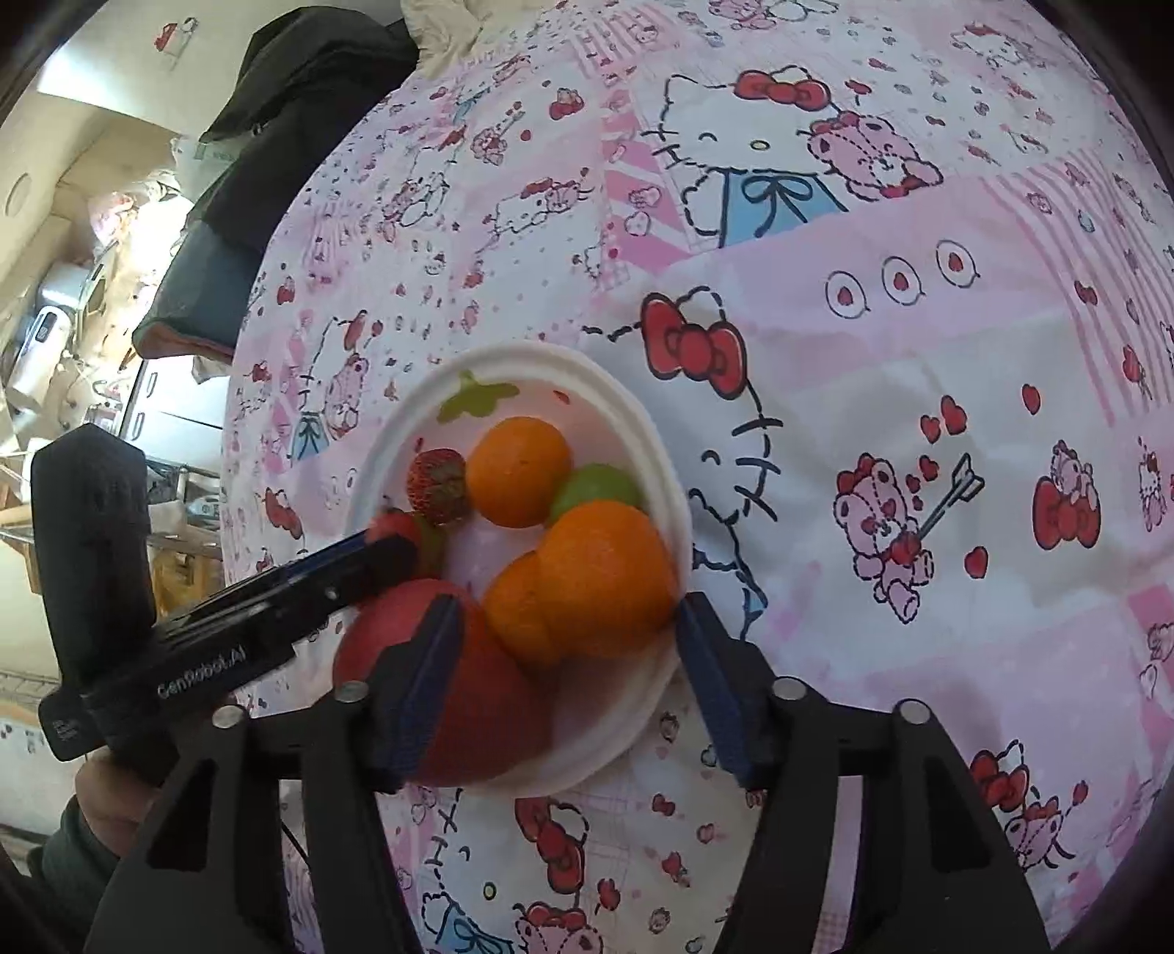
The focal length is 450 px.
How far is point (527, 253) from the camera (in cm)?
21.1
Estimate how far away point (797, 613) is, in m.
0.125
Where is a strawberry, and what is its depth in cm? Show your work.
Location: (438, 494)
Endpoints: (432, 449), (441, 525)
Apparent span = sqrt((441 - 432)^2 + (525 - 449)^2) = 77 px
Real span ≈ 3.6 cm
Distance from the camera = focal length * real span / apparent span = 450 * 3.6 / 77 = 21.0 cm
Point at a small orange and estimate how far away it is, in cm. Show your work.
Location: (519, 465)
Endpoints: (490, 520), (542, 420)
Apparent span = sqrt((542 - 490)^2 + (520 - 420)^2) = 113 px
Real span ≈ 4.3 cm
Distance from the camera = focal length * real span / apparent span = 450 * 4.3 / 113 = 17.1 cm
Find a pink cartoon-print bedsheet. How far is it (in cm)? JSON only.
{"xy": [870, 253], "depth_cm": 11.2}
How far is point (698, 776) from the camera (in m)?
0.126
